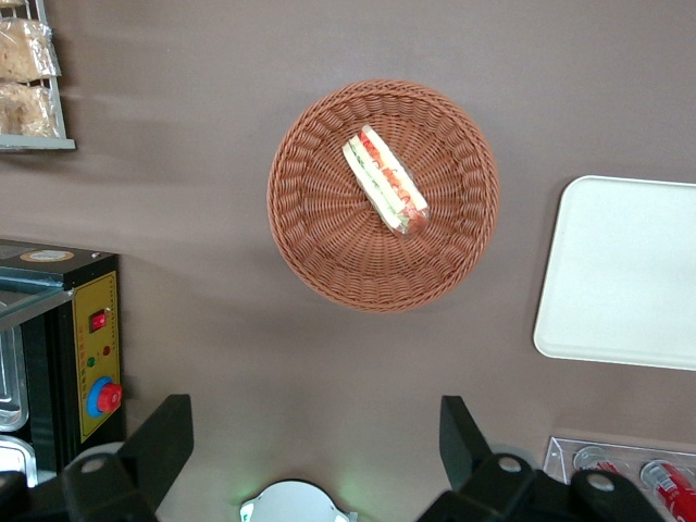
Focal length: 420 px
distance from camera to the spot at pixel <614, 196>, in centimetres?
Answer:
In this image, the depth of the spot at pixel <614, 196> is roughly 56.5 centimetres.
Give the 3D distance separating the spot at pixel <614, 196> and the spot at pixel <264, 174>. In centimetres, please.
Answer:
Measured point to point, the spot at pixel <614, 196> and the spot at pixel <264, 174> are 47.9 centimetres apart.
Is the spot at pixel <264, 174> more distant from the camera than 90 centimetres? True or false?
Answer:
false
